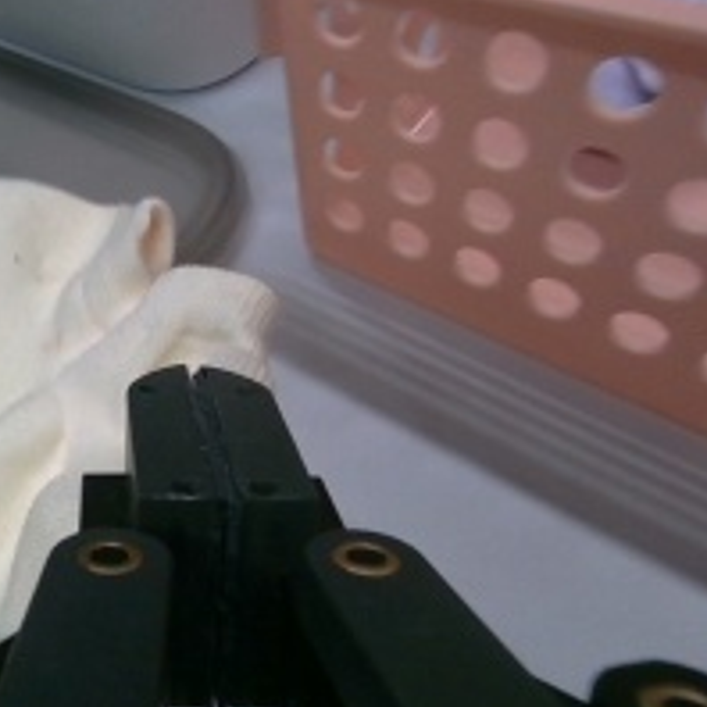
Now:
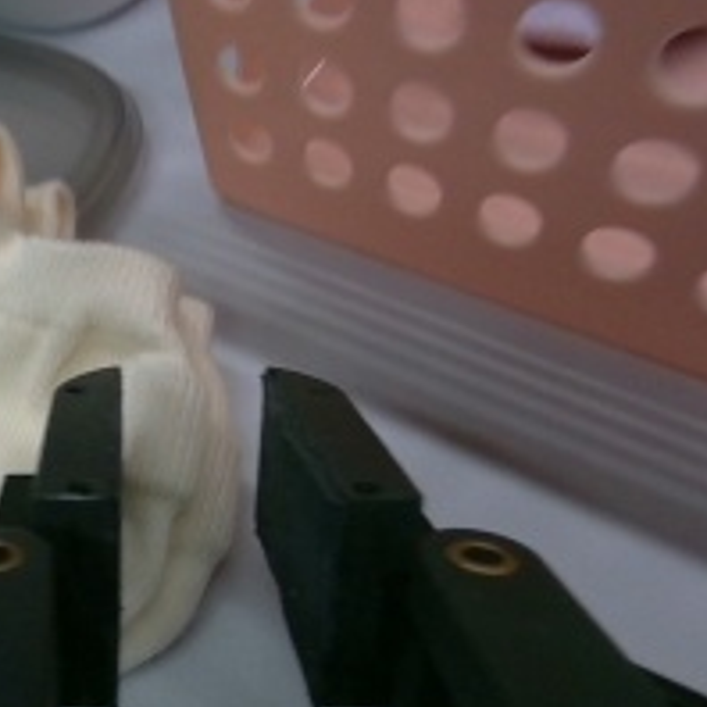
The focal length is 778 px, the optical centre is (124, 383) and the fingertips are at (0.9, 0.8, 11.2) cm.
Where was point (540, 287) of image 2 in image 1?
[577, 352]
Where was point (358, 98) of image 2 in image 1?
[438, 194]
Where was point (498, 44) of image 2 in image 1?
[550, 172]
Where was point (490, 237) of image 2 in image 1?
[538, 309]
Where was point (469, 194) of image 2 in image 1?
[522, 275]
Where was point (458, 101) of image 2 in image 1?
[517, 207]
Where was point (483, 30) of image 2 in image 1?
[539, 161]
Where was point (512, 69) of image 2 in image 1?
[560, 190]
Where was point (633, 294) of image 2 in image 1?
[651, 365]
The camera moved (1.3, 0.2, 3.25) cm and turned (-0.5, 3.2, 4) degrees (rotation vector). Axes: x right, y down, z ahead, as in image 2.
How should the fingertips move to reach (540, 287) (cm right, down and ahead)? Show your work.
Same point in image 1: (577, 352)
Lens distortion: small
Without the rotation = (577, 352) rotated by (0.5, -3.2, -4) degrees = (517, 317)
Disparity in y = 317 - 287 = 30 px
Pixels from centre = 317 - 383 = -66 px
Depth = (focal length × move down - pixels from centre × move ahead) / disparity = (778 × 0.2 - (-66) × 3.25) / 30 = (155.6 - (-214.5)) / 30 = 370.1 / 30 = 12.3 cm
Right of the camera = (x - centre x) × depth / focal length = (540 - 124) × 12.3 / 778 = 6.6 cm
Down from the camera = (y - centre y) × depth / focal length = (287 - 383) × 12.3 / 778 = -1.5 cm
From the fingertips = (right, down, depth) - fingertips = (6.6, -1.5, 12.3) - (0.9, 0.8, 11.2) = (5.7, -2.3, 1.1) cm
Is that point where the fingertips would close? no
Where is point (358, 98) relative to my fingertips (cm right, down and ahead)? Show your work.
Same point in image 1: (438, 194)
Lens distortion: small
Without the rotation = (438, 194) rotated by (0.5, -3.2, -4) degrees = (375, 171)
Disparity in y = 171 - 98 = 73 px
Pixels from centre = 171 - 383 = -212 px
Depth = (focal length × move down - pixels from centre × move ahead) / disparity = (778 × 0.2 - (-212) × 3.25) / 73 = (155.6 - (-689)) / 73 = 844.6 / 73 = 11.6 cm
Right of the camera = (x - centre x) × depth / focal length = (358 - 124) × 11.6 / 778 = 3.5 cm
Down from the camera = (y - centre y) × depth / focal length = (98 - 383) × 11.6 / 778 = -4.2 cm
From the fingertips = (right, down, depth) - fingertips = (3.5, -4.2, 11.6) - (0.9, 0.8, 11.2) = (2.6, -5.0, 0.4) cm
Is that point where the fingertips would close? no
